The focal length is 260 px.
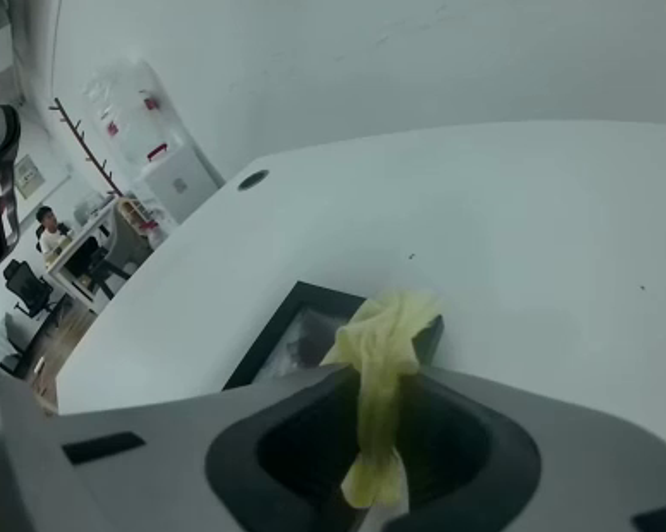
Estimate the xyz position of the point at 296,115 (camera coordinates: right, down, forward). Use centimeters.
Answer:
(-12.7, -45.2, 72.0)

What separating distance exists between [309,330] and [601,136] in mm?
368

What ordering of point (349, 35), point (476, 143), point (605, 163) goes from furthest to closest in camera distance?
1. point (349, 35)
2. point (476, 143)
3. point (605, 163)

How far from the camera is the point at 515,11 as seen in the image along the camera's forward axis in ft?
0.862

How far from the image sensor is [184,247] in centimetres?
40.0

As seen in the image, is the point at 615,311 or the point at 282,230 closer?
the point at 615,311

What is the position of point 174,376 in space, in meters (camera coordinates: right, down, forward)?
(-0.144, 0.101, 0.219)

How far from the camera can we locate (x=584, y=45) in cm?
23.2

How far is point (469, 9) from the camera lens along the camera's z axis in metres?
0.307

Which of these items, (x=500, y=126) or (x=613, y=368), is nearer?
(x=613, y=368)

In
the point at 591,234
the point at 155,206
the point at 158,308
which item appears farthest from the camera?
the point at 155,206

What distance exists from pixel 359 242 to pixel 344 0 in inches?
23.11

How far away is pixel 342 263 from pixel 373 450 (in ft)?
0.473

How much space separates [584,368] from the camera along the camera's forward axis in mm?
90

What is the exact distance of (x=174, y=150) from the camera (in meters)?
1.040

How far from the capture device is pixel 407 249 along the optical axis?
199mm

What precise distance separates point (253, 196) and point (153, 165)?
0.918 m

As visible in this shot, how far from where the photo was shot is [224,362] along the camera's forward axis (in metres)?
0.206

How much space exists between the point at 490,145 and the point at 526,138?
0.047 meters

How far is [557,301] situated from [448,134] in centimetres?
27.6

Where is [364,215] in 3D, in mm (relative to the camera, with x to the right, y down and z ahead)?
(31, -50, 254)

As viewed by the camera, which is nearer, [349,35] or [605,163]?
[605,163]

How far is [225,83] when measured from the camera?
29.10 inches
